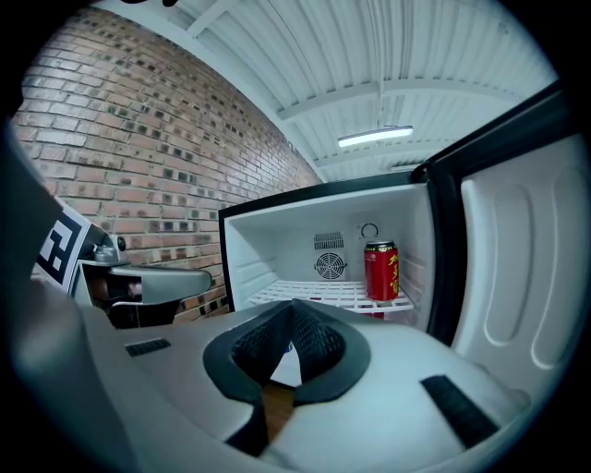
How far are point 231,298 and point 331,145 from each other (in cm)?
288.4

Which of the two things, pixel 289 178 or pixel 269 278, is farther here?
pixel 289 178

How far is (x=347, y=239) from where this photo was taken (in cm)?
38.6

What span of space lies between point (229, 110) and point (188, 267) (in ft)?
3.464

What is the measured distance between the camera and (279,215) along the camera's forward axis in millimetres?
277

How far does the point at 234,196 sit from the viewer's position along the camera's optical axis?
820 millimetres

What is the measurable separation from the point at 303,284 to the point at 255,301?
150mm

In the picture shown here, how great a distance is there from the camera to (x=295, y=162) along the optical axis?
68.53 inches

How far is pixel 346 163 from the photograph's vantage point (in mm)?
2921

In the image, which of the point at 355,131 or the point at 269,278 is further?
the point at 355,131

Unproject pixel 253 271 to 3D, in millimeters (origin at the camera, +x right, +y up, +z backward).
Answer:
(-110, -97, -350)

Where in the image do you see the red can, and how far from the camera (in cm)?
(380, 271), 22.3 cm

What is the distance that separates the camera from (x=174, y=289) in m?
0.079

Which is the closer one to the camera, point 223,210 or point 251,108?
point 223,210

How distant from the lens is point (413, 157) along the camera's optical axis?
2.459m

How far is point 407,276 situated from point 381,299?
0.220 feet

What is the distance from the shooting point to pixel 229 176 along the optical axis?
0.788 m

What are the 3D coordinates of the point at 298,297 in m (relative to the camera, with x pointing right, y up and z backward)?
(0.007, -0.147, -0.308)
